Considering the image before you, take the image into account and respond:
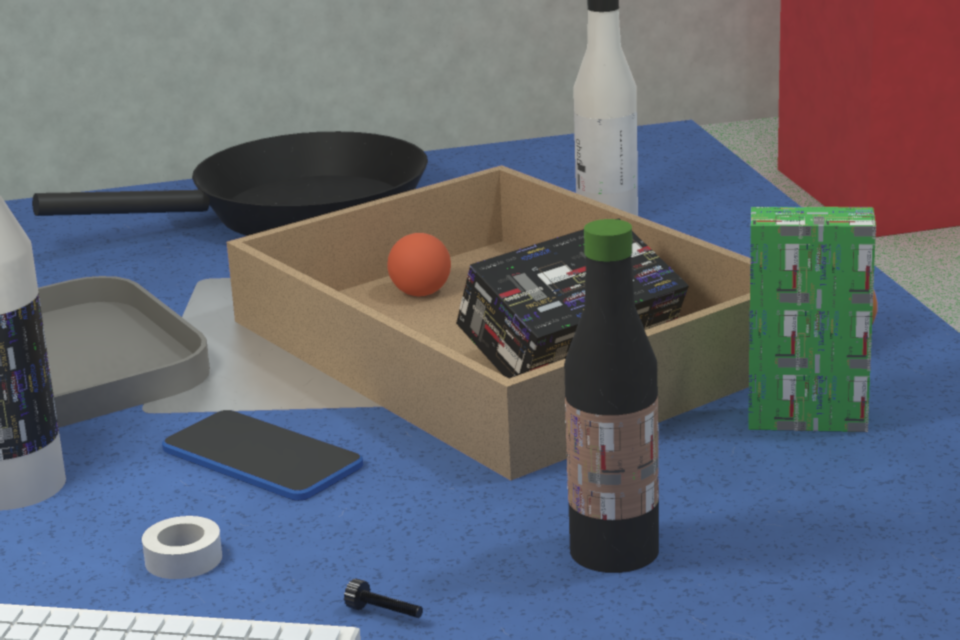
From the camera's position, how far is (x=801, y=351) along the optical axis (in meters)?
1.391

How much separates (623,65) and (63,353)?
586 millimetres

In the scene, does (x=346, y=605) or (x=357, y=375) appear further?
(x=357, y=375)

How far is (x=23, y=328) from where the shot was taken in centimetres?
132.0

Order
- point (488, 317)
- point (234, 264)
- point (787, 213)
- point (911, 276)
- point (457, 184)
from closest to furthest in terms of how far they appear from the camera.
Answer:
point (787, 213), point (488, 317), point (234, 264), point (457, 184), point (911, 276)

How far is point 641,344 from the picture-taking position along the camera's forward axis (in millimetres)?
1192

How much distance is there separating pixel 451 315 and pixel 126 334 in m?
0.283

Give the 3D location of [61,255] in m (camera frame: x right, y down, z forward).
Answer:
(-0.409, -0.063, 1.839)

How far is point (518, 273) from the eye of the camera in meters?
1.499

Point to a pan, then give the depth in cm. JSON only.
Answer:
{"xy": [269, 181], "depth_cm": 200.4}

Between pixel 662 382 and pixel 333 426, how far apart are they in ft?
0.841

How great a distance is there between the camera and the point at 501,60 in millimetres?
4917

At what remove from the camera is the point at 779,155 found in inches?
185.01

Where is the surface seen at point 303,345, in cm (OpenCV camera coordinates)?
(-14.7, 2.1, 156.9)

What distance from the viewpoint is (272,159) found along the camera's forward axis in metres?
2.010

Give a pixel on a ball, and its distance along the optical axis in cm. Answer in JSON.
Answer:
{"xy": [419, 264], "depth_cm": 165.7}

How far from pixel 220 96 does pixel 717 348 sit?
11.443 feet

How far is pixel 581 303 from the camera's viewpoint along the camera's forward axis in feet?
4.875

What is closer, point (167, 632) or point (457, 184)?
point (167, 632)
